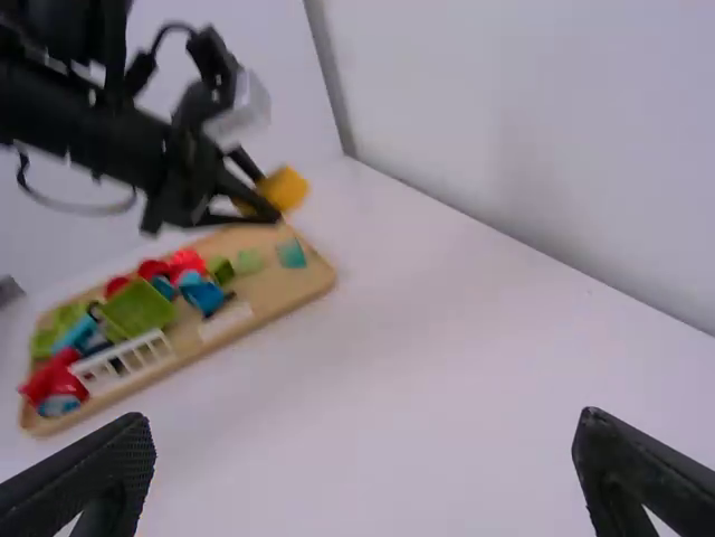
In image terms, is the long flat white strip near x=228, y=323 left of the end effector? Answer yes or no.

Yes.

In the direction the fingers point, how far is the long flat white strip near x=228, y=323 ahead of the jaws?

About 36.2 cm.

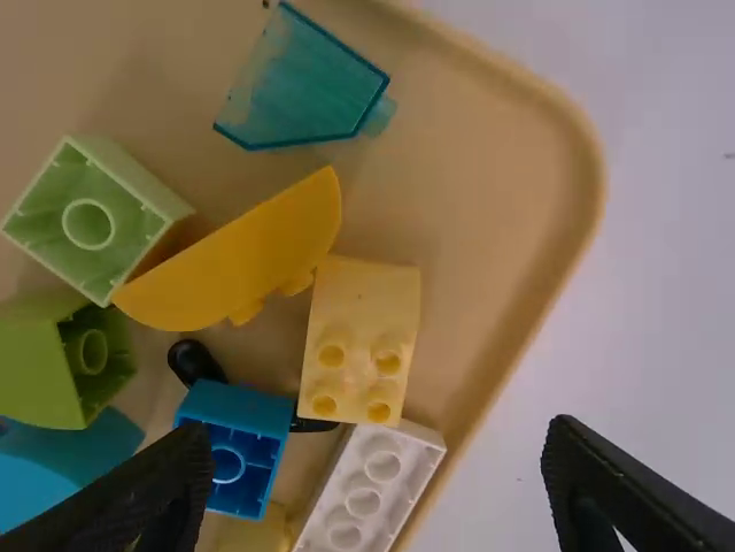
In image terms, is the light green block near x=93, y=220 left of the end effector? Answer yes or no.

Yes.

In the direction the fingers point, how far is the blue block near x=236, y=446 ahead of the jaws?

About 2.6 cm.

